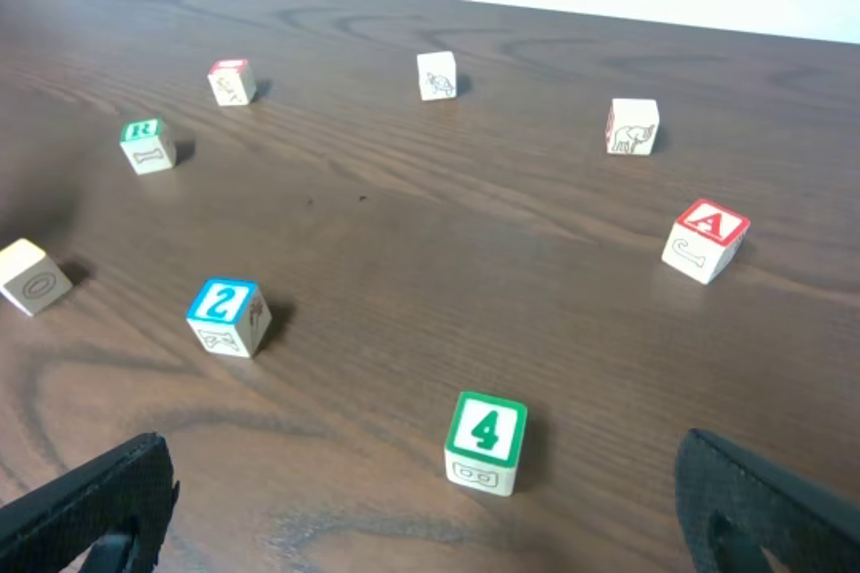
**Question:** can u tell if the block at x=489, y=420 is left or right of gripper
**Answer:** right

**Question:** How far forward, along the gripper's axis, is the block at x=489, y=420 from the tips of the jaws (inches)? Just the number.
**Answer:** 4.0

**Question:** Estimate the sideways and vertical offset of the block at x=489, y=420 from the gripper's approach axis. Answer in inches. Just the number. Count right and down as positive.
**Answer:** 1.2, 2.8

